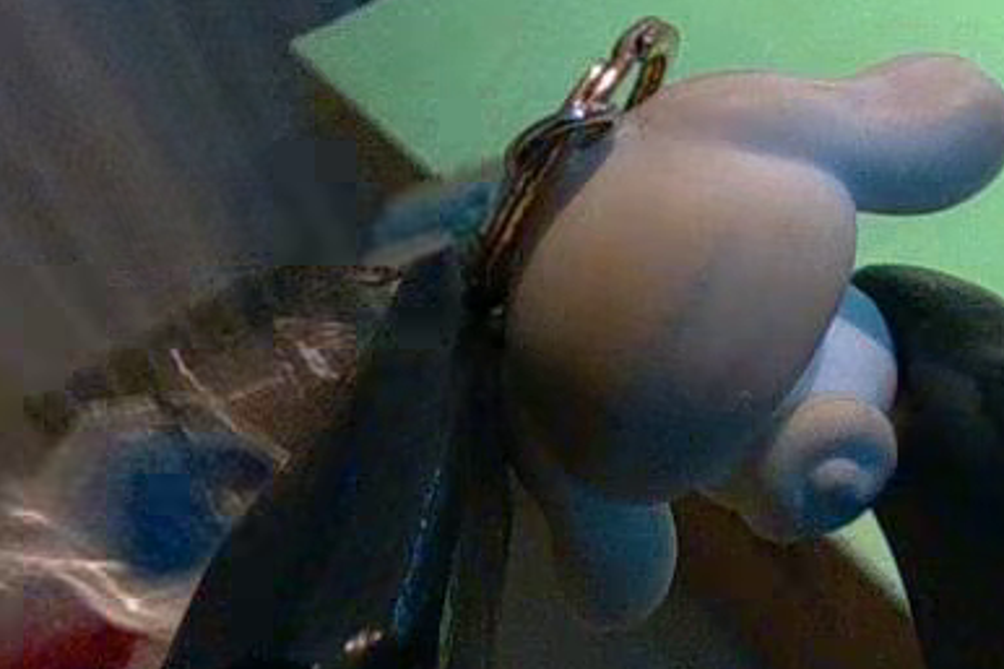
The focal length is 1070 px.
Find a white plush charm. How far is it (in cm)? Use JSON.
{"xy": [695, 347], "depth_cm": 7.4}
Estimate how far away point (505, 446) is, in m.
0.088
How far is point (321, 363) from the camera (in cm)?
11.0
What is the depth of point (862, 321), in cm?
8.3
